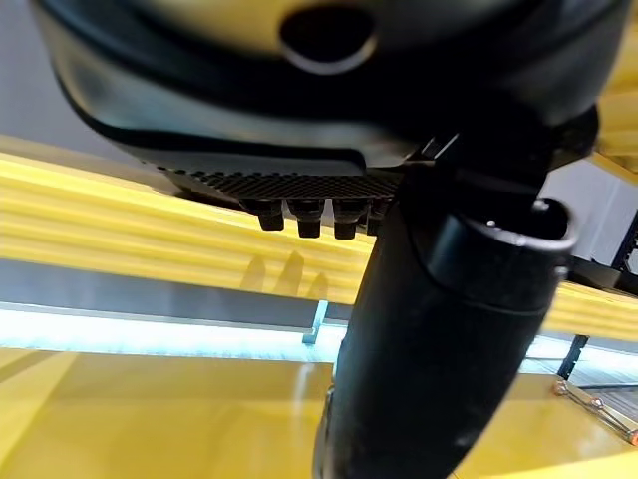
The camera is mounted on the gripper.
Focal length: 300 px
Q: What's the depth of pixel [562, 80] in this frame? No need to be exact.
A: About 49mm
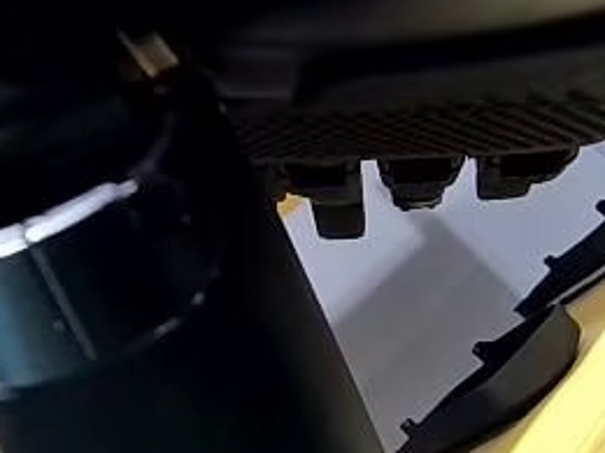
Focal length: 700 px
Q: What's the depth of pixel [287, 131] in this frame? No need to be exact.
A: About 73mm
